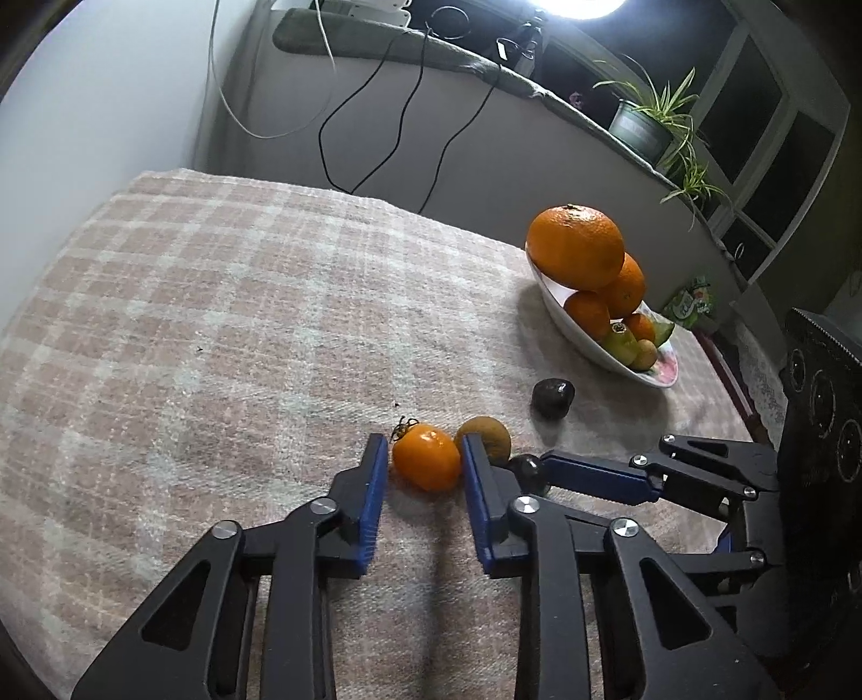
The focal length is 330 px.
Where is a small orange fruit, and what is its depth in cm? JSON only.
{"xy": [585, 307], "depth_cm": 21.9}
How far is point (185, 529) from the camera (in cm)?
8.0
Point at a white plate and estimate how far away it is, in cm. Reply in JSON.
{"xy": [662, 375], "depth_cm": 22.5}
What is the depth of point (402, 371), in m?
0.164
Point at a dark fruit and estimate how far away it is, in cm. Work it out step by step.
Position in the image: (552, 394)
Edge pixels: (545, 418), (558, 378)
Span in the image = √((558 - 545)² + (418 - 378)²) = 42 px
Physical span ≈ 2.3 cm
Distance = focal length · physical span / span in the image = 330 · 2.3 / 42 = 18.1 cm
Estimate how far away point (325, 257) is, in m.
0.198
